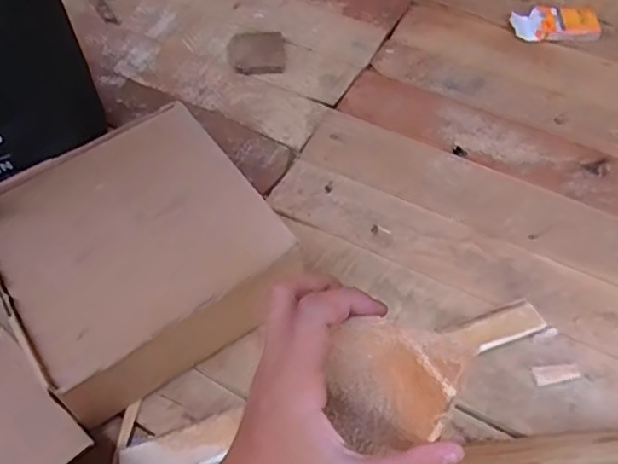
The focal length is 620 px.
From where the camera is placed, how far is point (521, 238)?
2.342 feet

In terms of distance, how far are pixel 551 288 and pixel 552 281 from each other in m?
0.010

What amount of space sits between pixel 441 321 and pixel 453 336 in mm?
27

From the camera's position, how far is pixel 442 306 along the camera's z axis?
677 mm

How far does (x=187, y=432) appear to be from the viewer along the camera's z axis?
0.593 meters

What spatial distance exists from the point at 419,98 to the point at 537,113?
0.521 feet

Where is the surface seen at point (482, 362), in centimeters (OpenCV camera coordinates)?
(17.8, 13.4, 63.7)

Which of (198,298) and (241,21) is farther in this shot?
(241,21)

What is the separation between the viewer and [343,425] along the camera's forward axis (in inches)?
14.17

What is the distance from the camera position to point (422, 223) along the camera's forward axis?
2.406ft

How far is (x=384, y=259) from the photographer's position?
0.713 m

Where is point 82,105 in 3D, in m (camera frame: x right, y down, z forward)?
(-0.259, -0.145, 0.714)

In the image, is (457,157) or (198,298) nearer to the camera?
(198,298)

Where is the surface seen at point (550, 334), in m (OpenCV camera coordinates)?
(0.252, 0.107, 0.644)

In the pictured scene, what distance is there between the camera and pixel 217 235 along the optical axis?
608 millimetres

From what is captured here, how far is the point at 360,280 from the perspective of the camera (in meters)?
0.700

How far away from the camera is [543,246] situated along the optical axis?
70.8cm

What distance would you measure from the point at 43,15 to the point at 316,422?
487mm

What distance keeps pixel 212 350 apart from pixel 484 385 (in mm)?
279

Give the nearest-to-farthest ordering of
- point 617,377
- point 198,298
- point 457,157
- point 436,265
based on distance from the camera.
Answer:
point 198,298
point 617,377
point 436,265
point 457,157

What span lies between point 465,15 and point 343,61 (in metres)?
0.210

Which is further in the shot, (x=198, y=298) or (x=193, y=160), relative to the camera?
(x=193, y=160)

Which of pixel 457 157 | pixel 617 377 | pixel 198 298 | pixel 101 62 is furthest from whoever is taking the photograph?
pixel 101 62
